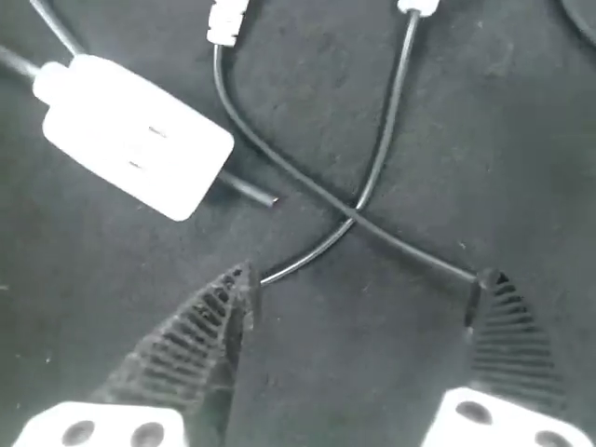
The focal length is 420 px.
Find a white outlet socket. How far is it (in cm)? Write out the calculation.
Pixel: (131, 154)
Endpoints: (35, 75), (213, 182)
Apparent size = sqrt((213 - 35)^2 + (182 - 75)^2) = 208 px
True size: about 6.5 cm
Distance = focal length * true size / apparent size = 420 * 6.5 / 208 = 13.1 cm
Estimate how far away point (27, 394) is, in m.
0.17
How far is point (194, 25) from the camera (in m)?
0.14
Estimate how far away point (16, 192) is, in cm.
14.9
